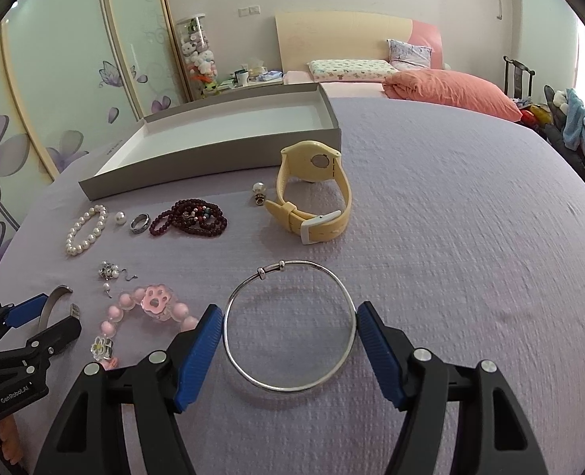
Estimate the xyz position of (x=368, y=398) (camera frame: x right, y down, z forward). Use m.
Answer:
(0.037, 0.077, 0.096)

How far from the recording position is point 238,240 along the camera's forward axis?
6.75 inches

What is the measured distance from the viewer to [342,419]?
0.09 metres

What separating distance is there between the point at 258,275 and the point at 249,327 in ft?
0.10

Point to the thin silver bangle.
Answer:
(291, 328)

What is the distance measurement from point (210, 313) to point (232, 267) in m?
0.06

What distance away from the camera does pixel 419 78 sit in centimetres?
87.4

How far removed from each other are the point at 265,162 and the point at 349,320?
0.16 meters

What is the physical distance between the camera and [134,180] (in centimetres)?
23.1

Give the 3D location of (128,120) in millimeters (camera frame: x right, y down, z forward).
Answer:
(-984, -715, 1116)

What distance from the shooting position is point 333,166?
18.4 cm

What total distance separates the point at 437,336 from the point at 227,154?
0.22m

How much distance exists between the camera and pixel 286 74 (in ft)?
5.48

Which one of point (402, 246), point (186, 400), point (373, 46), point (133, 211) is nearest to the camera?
point (186, 400)

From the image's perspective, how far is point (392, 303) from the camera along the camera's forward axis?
0.13m

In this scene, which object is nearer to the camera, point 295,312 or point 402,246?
point 295,312

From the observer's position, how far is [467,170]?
20.7cm

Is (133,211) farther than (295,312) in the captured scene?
Yes
